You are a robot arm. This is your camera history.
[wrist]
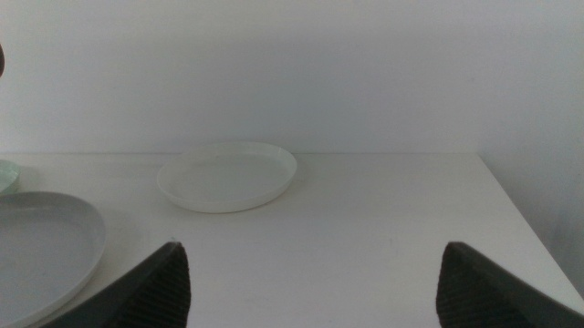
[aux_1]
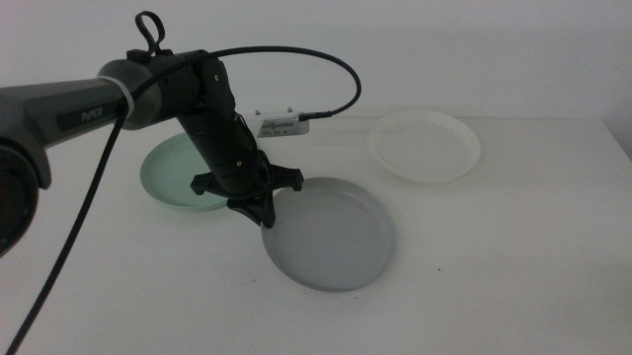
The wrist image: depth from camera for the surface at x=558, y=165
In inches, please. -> 24.3 inches
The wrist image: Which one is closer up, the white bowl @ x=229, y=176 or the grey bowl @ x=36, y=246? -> the grey bowl
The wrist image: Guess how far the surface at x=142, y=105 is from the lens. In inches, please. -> 24.9 inches
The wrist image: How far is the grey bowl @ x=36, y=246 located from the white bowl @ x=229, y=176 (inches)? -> 9.6 inches
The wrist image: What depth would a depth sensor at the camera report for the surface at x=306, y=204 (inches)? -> 20.0 inches
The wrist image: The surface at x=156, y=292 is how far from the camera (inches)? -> 3.7 inches
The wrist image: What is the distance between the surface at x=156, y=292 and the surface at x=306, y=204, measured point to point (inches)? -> 16.4 inches
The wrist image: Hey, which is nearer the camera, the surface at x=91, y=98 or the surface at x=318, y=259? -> the surface at x=318, y=259
